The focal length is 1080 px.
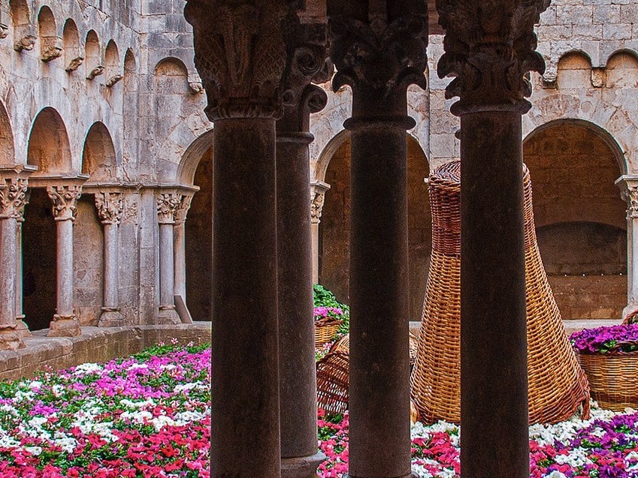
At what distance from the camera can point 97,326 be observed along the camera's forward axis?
15175 millimetres

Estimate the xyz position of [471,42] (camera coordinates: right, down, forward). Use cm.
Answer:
(52, -67, 363)

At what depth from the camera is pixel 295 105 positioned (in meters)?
4.39

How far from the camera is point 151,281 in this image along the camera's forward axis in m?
15.5

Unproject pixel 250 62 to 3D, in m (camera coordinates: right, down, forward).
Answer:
(-0.24, -0.61, 3.69)

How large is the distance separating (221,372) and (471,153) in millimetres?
1146

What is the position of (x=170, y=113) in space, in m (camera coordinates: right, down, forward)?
(-2.14, -1.81, 15.55)

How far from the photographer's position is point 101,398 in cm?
1030

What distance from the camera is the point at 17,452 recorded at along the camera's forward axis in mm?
7527

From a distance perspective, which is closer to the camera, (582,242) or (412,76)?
(412,76)

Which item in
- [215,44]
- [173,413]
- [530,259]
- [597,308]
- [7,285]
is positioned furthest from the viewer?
[597,308]

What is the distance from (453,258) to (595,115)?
793 centimetres

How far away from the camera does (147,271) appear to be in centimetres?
1553

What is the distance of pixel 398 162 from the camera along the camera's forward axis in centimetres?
435

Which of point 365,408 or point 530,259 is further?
point 530,259

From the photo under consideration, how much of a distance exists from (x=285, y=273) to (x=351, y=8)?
1.12m

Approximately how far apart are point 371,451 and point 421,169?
50.5 feet

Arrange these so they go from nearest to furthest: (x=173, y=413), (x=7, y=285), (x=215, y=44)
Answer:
(x=215, y=44), (x=173, y=413), (x=7, y=285)

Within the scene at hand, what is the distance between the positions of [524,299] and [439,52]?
1106cm

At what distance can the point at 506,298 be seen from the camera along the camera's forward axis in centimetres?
363

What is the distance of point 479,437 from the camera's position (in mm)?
3617

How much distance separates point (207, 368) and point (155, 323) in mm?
3139

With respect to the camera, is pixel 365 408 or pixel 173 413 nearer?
pixel 365 408
